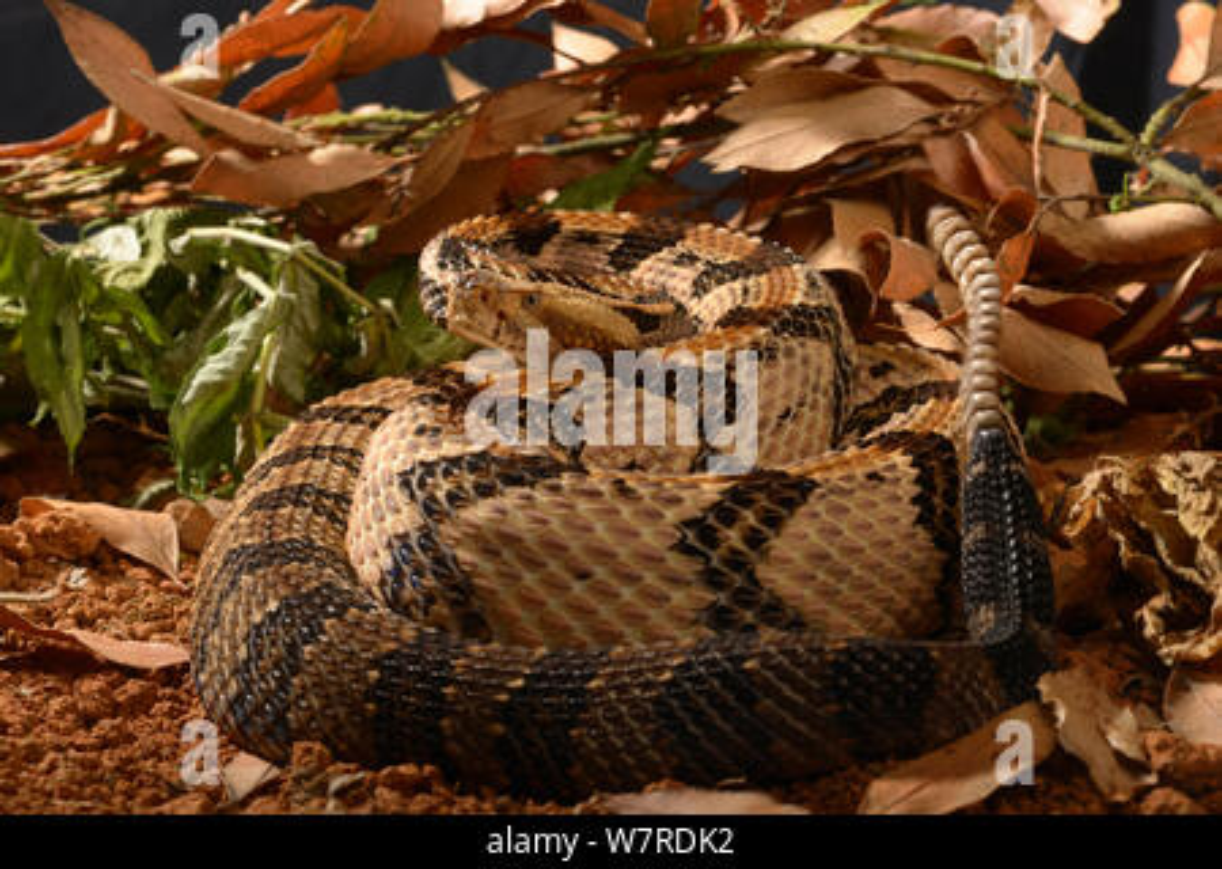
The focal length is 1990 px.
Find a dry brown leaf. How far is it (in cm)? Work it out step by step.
Position in the image: (816, 128)
Edges: (707, 158), (935, 107)
Apparent size = sqrt((935 - 707)**2 + (158 - 107)**2) = 234 px
Actual size ~ 8.8 cm
Depth = focal length * actual size / apparent size = 1990 * 8.8 / 234 = 74.8 cm
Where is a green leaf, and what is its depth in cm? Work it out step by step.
Position in the image: (218, 395)
Edges: (180, 484), (278, 294)
Apparent size = sqrt((278 - 180)**2 + (484 - 294)**2) = 214 px
Actual size ~ 7.6 cm
Depth = focal length * actual size / apparent size = 1990 * 7.6 / 214 = 70.7 cm
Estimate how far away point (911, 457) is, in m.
0.61
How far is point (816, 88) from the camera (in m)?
0.76
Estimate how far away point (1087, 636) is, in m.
0.62
